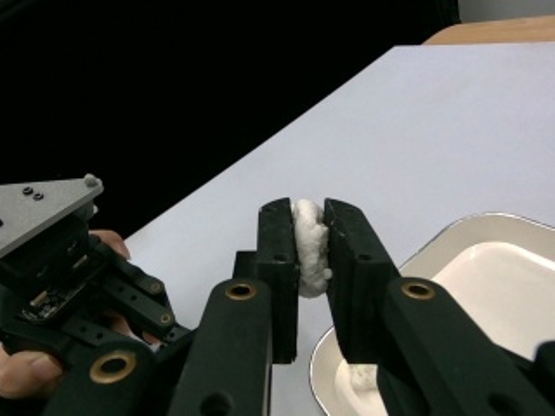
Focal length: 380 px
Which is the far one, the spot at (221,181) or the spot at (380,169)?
The spot at (221,181).
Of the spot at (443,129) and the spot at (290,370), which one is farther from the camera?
The spot at (443,129).
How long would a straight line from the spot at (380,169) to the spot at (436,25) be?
About 113 centimeters.
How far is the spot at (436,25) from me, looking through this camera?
About 123 centimeters.
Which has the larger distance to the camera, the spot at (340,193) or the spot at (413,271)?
The spot at (340,193).
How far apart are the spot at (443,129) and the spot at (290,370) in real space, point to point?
About 25 centimeters.
